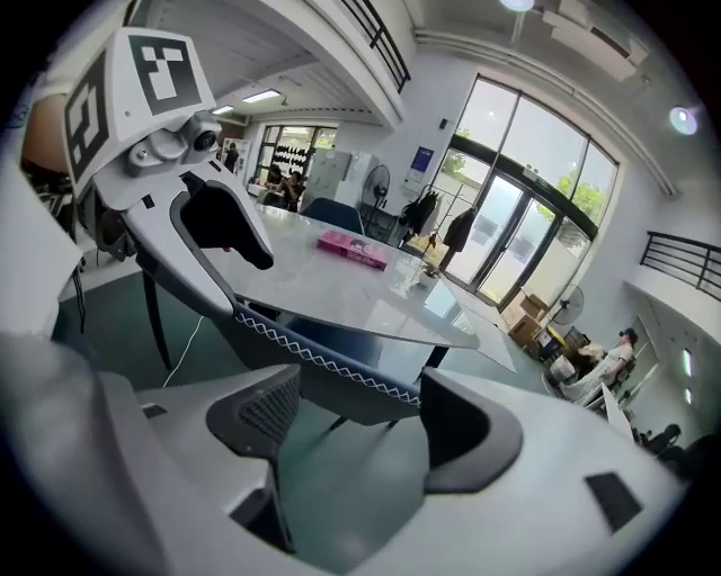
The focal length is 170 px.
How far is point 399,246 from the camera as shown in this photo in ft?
11.45

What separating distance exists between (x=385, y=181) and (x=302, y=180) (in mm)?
2557

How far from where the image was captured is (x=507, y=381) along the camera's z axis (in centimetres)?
139.2

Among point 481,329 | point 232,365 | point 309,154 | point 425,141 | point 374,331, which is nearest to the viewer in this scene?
point 374,331

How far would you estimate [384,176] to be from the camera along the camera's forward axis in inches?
116.62

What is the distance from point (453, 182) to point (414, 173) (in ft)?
2.65

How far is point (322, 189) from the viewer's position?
3399mm

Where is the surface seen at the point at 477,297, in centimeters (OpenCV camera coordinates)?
(252.3, 24.0, 325.2)

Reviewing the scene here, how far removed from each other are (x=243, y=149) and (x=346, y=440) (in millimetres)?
7228

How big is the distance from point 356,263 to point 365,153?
3.45m

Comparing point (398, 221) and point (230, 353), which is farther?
point (398, 221)

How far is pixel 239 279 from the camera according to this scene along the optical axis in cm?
30.1

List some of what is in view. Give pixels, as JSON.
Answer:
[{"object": "backrest", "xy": [328, 377]}]

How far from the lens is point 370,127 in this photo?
2.86m

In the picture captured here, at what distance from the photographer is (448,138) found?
7.796ft

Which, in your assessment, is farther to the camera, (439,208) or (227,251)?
(439,208)

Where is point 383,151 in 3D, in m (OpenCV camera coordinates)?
(0.485, -2.783, 2.949)

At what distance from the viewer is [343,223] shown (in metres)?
1.00
